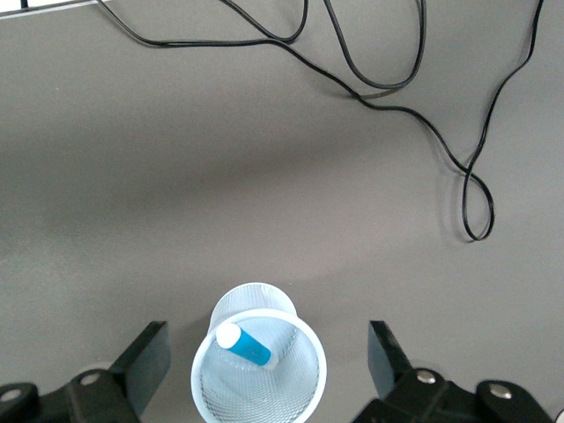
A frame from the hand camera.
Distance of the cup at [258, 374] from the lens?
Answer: about 29.7 cm
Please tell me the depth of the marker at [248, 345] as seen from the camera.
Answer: about 21.9 cm
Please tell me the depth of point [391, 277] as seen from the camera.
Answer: about 34.9 cm
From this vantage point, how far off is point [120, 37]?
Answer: about 30.8 cm
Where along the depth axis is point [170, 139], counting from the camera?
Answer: about 31.4 cm
